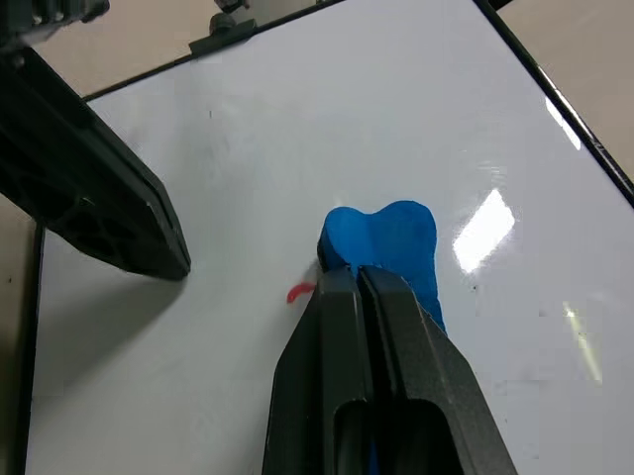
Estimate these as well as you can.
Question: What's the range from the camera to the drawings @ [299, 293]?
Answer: 12 cm

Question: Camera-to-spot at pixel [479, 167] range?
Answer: 13 cm

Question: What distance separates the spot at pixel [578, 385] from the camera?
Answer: 9 cm

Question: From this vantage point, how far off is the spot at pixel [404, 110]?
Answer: 14 cm

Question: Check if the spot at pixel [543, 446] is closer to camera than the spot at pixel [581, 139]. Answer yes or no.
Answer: Yes

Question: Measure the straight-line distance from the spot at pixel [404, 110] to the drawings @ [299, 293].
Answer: 8 cm

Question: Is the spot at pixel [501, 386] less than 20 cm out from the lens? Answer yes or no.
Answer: Yes

